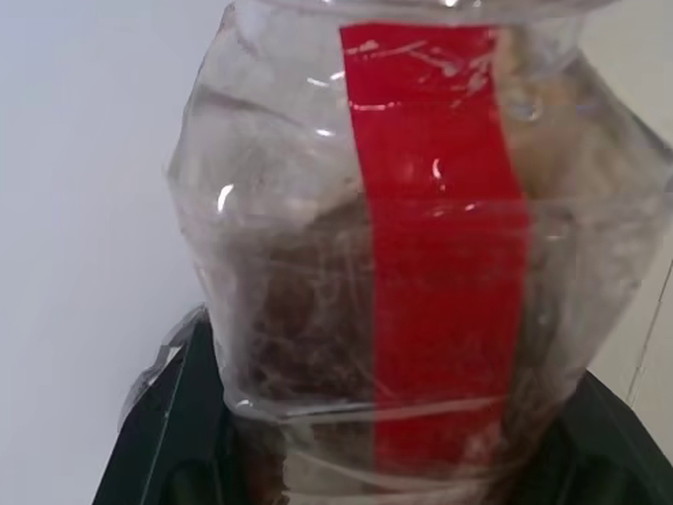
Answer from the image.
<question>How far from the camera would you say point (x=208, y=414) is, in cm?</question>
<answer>roughly 6.2 cm</answer>
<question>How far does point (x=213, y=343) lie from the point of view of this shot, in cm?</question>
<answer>roughly 6.8 cm</answer>
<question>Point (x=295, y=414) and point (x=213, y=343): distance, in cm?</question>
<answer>roughly 1.5 cm</answer>
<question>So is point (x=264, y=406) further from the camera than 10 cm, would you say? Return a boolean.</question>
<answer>false</answer>
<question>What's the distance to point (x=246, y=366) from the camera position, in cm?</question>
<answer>roughly 6.1 cm</answer>
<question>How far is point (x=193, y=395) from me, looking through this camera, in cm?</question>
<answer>roughly 6.5 cm</answer>
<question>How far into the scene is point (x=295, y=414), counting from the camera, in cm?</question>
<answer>roughly 6.0 cm</answer>
